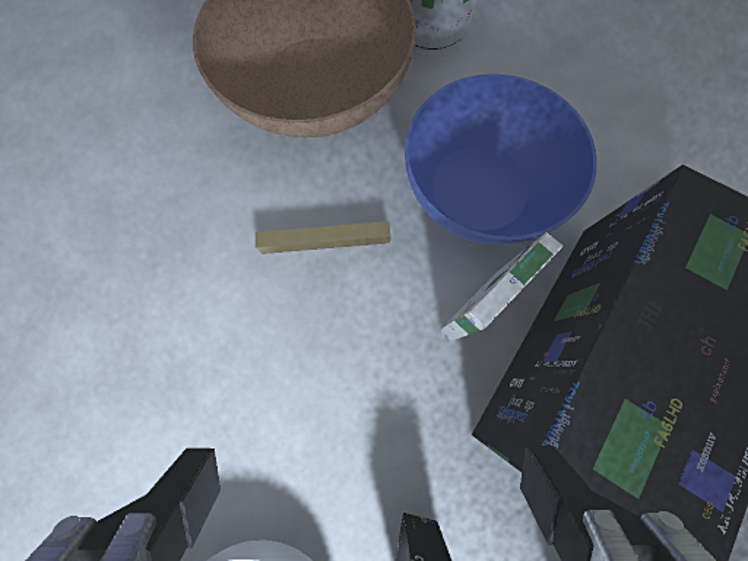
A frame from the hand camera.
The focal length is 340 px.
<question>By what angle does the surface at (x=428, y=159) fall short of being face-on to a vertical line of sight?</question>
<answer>51 deg.</answer>
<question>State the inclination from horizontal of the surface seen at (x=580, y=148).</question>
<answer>80 deg.</answer>
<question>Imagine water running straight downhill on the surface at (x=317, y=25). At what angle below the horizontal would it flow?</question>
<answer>36 deg.</answer>
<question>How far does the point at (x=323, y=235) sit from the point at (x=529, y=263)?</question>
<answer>0.153 m.</answer>
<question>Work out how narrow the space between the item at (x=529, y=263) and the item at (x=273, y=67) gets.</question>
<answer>0.155 m.</answer>
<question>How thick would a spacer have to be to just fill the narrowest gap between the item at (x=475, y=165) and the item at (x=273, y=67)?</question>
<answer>0.029 m.</answer>
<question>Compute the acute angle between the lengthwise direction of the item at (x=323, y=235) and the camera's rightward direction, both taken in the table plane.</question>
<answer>5 deg.</answer>
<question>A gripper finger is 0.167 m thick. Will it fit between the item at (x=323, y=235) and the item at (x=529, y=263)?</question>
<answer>No.</answer>
